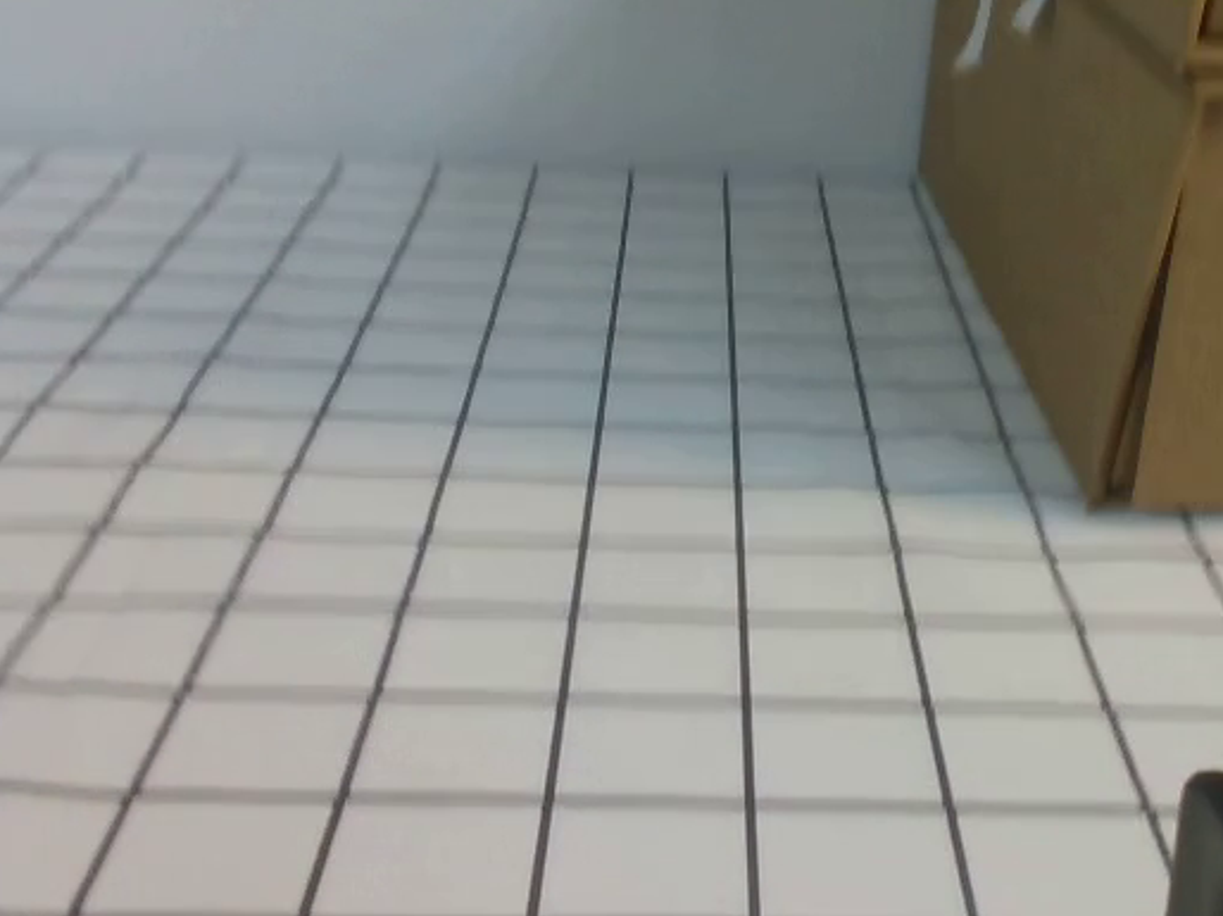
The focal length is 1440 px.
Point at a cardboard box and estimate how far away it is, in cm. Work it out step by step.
Pixel: (1138, 208)
Edge pixels: (1219, 46), (1219, 507)
Span in pixels = 507 - 46 = 461 px
Real span: about 14.0 cm
Distance = focal length * real span / span in pixels = 1440 * 14.0 / 461 = 43.7 cm
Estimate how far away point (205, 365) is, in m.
0.53
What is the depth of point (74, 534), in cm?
43.0
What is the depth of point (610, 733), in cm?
36.3
